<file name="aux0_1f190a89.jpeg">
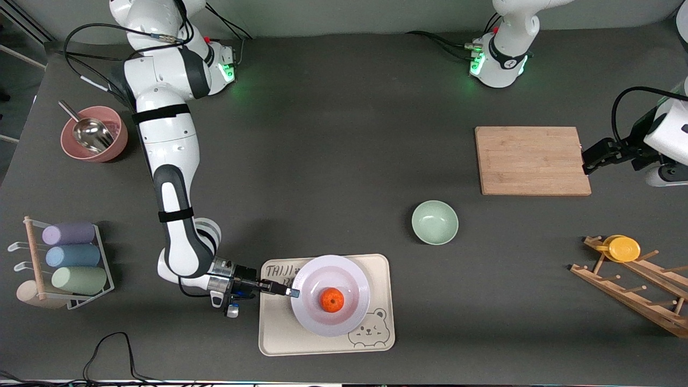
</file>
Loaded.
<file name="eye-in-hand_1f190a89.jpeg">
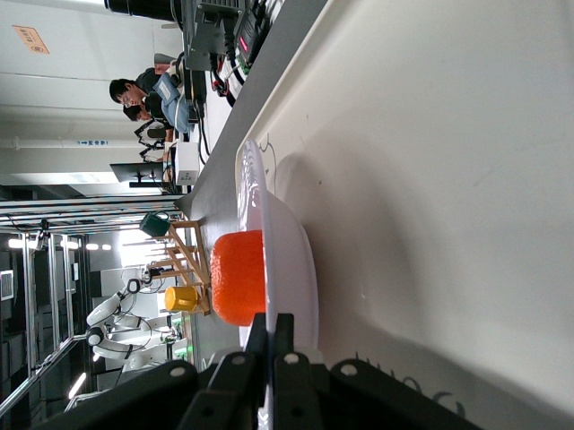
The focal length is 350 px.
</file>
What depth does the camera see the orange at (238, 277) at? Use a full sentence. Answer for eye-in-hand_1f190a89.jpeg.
From the look of it, the orange at (238, 277) is 8.3 inches from the camera.
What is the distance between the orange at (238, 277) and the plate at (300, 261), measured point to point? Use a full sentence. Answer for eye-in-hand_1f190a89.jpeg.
The 3D distance between the orange at (238, 277) and the plate at (300, 261) comes to 2.0 inches.
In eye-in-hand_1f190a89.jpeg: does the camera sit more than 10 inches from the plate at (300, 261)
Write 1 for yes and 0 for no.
0
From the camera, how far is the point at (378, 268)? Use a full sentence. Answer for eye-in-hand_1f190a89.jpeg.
The camera is separated from the point at (378, 268) by 6.4 inches.
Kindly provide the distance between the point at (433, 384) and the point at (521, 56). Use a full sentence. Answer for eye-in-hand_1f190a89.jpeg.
In the real scene, the point at (433, 384) and the point at (521, 56) are separated by 4.5 inches, point to point.
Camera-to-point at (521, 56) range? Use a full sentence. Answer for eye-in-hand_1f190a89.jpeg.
From where the picture was taken, the point at (521, 56) is about 3.7 inches away.
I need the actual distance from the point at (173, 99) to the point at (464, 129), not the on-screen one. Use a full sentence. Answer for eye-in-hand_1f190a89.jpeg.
Taking depth into account, the point at (173, 99) and the point at (464, 129) are 44.4 inches apart.
